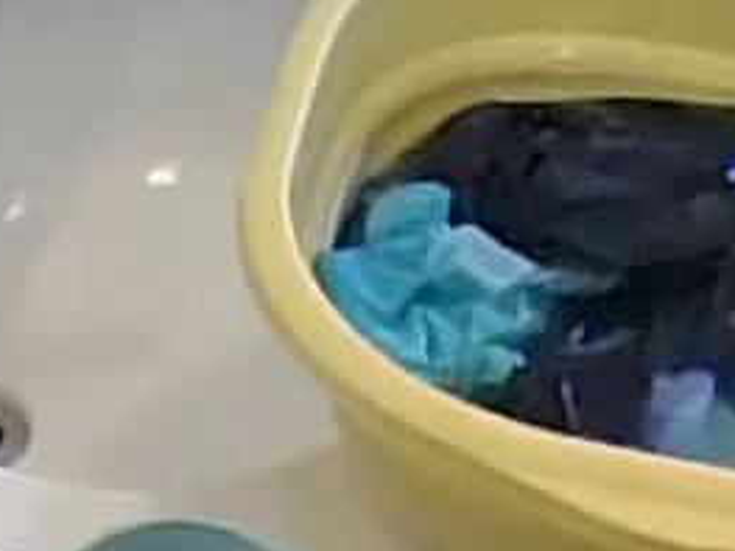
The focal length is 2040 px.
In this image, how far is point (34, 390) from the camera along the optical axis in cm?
107.9

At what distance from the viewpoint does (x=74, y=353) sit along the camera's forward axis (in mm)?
1083

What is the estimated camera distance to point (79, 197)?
3.522ft

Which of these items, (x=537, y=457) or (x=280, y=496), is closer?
(x=537, y=457)

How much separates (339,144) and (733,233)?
17.7 cm

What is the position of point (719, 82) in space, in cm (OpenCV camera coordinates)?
(14.9, -8.2, 88.1)

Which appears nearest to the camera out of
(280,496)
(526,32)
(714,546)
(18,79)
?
(714,546)

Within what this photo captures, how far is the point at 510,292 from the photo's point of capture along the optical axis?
0.775 meters

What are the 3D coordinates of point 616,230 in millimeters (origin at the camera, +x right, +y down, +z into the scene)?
(96, -17, 799)

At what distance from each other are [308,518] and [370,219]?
0.400 ft

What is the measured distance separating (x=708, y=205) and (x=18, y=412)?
422 mm

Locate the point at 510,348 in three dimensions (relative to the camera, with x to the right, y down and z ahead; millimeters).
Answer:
(53, 27, 759)

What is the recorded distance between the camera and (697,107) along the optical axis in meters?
0.881

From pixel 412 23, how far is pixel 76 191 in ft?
0.956

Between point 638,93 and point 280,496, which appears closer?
point 280,496

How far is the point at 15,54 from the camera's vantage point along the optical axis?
1063 mm

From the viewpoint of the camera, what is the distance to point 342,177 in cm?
89.4

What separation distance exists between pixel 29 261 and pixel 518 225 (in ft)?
1.186

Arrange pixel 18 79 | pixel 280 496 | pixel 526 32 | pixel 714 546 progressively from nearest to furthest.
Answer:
pixel 714 546 → pixel 280 496 → pixel 526 32 → pixel 18 79

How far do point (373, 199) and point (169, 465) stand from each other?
1.054 ft

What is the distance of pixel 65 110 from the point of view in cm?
107.0

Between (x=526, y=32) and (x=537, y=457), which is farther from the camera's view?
(x=526, y=32)

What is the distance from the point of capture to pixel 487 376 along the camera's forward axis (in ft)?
2.463
